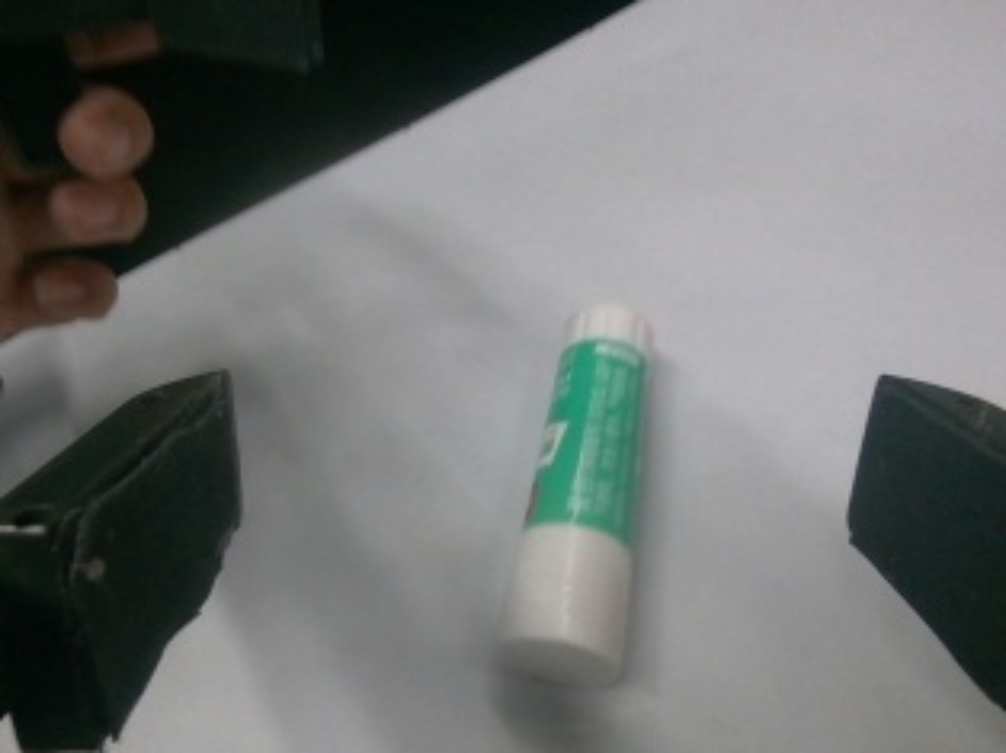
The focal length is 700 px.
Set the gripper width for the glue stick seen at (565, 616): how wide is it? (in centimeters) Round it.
It's about 2 cm across.
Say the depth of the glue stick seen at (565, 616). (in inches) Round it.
Roughly 5 in from the viewpoint.
